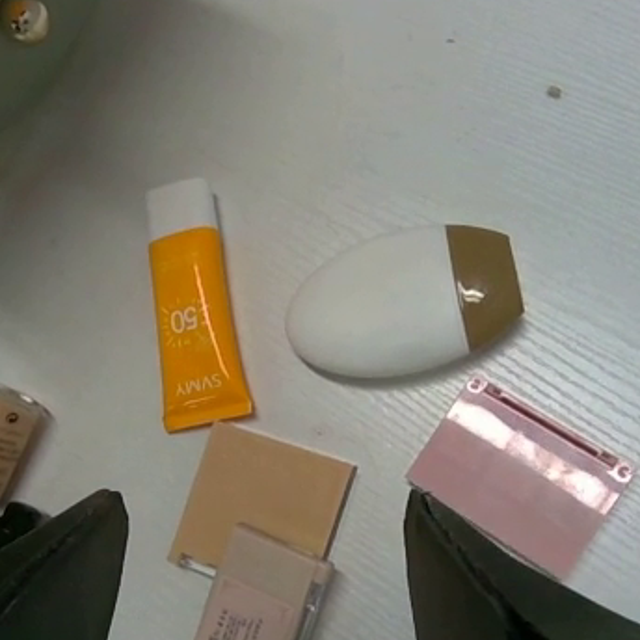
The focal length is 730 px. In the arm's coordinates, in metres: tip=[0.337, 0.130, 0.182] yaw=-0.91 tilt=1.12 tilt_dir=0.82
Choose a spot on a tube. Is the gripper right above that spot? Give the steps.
Tube: at (205, 389)
Going straight down, the gripper lands at: (398, 549)
Error right in the picture: about -0.084 m
Error up in the picture: about 0.071 m
Picture right, in the arm's axes = (cos(yaw), sin(yaw)) = (cos(-0.91), sin(-0.91)) = (0.614, -0.790)
Picture up, in the arm's axes = (-sin(yaw), cos(yaw)) = (0.790, 0.614)
Move = error right * picture right + error up * picture up = -0.084 * (0.614, -0.790) + 0.071 * (0.790, 0.614) = (0.005, 0.110) m
Target = tip + move = (0.337, 0.130) + (0.005, 0.110) = (0.342, 0.240) m
Distance to move = sqrt(0.005^2 + 0.110^2) = 0.110 m
Lined up (within 0.02 m)? 0.110 >= 0.02, so no
